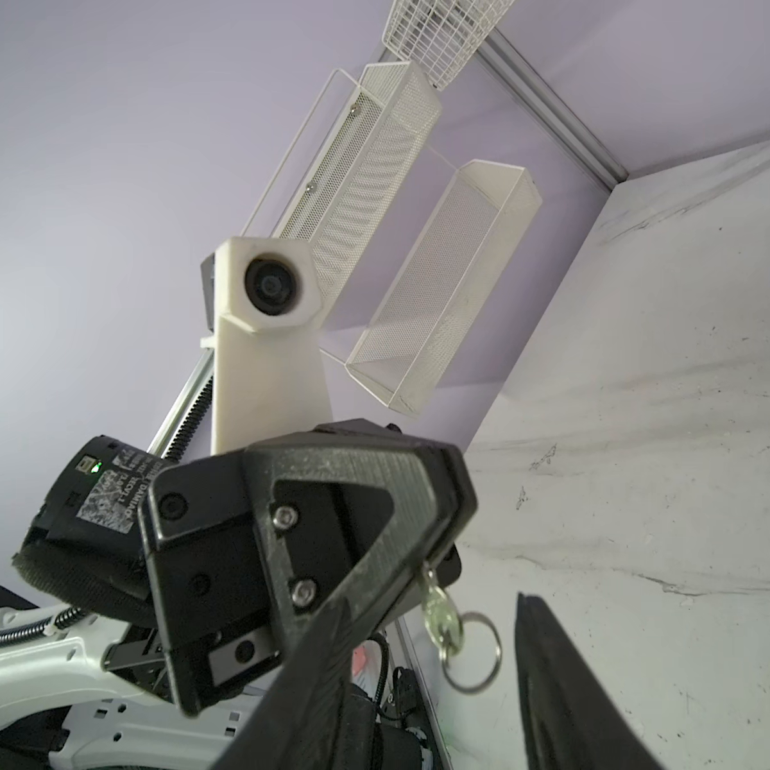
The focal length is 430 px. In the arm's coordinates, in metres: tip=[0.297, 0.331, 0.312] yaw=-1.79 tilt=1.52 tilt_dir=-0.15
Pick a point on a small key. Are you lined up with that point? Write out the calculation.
Small key: pixel (437, 611)
Where the gripper would land if it went straight down: right of the picture
Offset right in the picture ≈ -0.003 m
Offset up in the picture ≈ 0.006 m
Picture right, in the arm's axes = (cos(yaw), sin(yaw)) = (cos(-1.79), sin(-1.79)) = (-0.217, -0.976)
Picture up, in the arm's axes = (-sin(yaw), cos(yaw)) = (0.976, -0.217)
Move = offset right * picture right + offset up * picture up = -0.003 * (-0.217, -0.976) + 0.006 * (0.976, -0.217) = (0.007, 0.002) m
New position = tip + move = (0.297, 0.331) + (0.007, 0.002) = (0.304, 0.333) m
Length of the move = sqrt(0.007^2 + 0.002^2) = 0.007 m
Lined up (within 0.02 m)? 0.007 < 0.02, so yes
